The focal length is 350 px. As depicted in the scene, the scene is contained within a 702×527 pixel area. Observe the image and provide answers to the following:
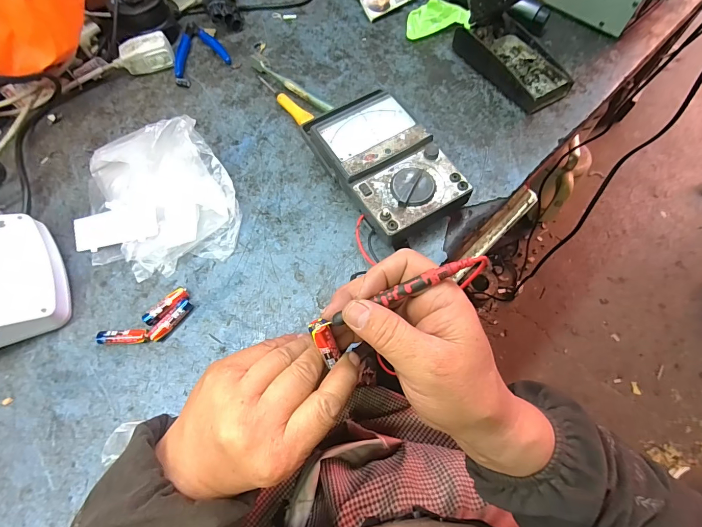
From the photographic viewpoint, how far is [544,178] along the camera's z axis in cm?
113.6

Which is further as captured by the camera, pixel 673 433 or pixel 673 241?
pixel 673 241

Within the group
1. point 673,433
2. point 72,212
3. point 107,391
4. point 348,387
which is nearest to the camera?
point 348,387

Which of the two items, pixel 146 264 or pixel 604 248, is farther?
pixel 604 248

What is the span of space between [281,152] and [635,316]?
4.249 feet

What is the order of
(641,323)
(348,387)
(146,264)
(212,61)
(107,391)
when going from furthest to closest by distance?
1. (641,323)
2. (212,61)
3. (146,264)
4. (107,391)
5. (348,387)

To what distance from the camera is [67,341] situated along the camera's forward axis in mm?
365

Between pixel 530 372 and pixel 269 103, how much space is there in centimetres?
107.4

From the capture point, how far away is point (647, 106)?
1566mm

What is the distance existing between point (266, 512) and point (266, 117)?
56.1 cm

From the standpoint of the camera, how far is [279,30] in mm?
559

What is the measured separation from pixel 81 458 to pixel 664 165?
193.4cm

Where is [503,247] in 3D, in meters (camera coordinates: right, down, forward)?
(0.542, -0.055, 1.261)

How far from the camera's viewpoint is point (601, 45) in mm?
511

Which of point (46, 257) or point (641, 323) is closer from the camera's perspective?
point (46, 257)

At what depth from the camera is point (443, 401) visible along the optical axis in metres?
0.213

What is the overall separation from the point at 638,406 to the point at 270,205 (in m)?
1.243

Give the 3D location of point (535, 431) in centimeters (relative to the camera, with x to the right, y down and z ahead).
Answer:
(12.4, 11.2, 23.8)

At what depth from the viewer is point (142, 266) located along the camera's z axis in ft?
1.285

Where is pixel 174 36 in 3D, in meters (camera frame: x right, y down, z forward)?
(-0.279, -0.359, 0.559)

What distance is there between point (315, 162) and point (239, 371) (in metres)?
0.288

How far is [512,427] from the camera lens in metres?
0.232

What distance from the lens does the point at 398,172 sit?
1.255 feet
